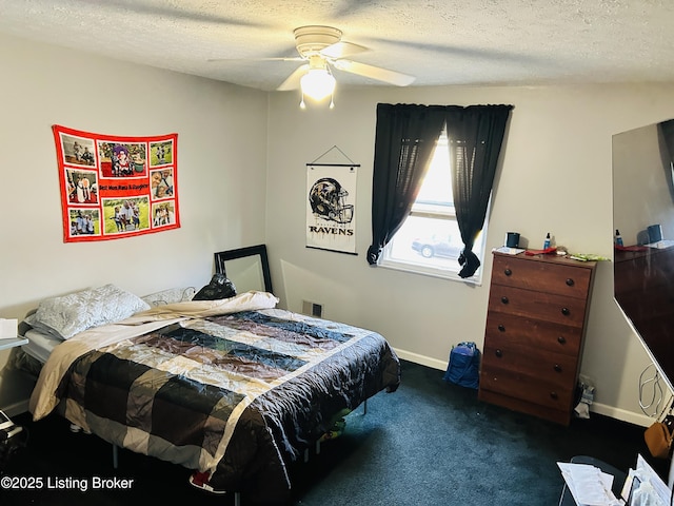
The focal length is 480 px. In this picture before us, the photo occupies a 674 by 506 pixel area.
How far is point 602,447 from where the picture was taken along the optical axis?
3033 millimetres

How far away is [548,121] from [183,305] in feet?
9.34

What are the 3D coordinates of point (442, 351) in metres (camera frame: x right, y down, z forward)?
(0.89, 0.83, 4.03)

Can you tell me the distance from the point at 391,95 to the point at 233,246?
1935 mm

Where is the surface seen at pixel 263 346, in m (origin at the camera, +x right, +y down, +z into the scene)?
(-0.44, 0.56, 2.89)

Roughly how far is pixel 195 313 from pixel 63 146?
135 centimetres

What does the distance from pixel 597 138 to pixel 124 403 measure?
3.32 m

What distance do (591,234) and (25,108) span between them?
3.69 m

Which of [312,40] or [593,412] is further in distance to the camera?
[593,412]

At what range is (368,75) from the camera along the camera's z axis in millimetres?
2527

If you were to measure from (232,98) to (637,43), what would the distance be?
305 centimetres

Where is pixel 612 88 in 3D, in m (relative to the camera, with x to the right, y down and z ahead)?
(1.81, -1.08, 3.16)

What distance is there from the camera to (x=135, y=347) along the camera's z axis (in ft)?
8.98

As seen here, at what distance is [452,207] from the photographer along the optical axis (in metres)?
3.90

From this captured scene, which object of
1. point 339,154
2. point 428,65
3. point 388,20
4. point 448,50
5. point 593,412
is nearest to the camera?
point 388,20

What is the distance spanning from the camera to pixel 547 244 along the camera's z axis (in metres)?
3.43

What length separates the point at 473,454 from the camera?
114 inches

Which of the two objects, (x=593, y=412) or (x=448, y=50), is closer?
(x=448, y=50)

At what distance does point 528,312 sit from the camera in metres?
3.29

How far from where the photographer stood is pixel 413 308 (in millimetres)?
4105

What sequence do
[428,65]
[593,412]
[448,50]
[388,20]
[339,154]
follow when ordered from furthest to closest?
[339,154] → [593,412] → [428,65] → [448,50] → [388,20]

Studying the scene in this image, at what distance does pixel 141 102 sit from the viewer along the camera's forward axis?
3438mm

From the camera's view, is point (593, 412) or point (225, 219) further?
point (225, 219)
